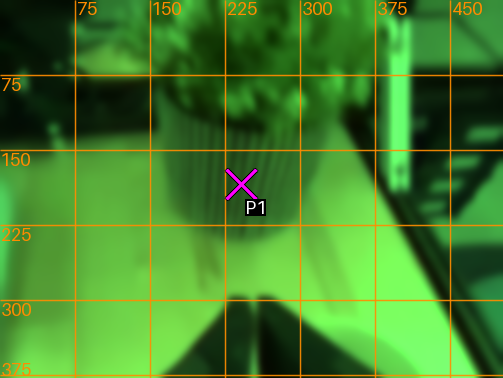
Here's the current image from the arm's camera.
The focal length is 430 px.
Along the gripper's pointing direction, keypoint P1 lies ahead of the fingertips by 204 mm.
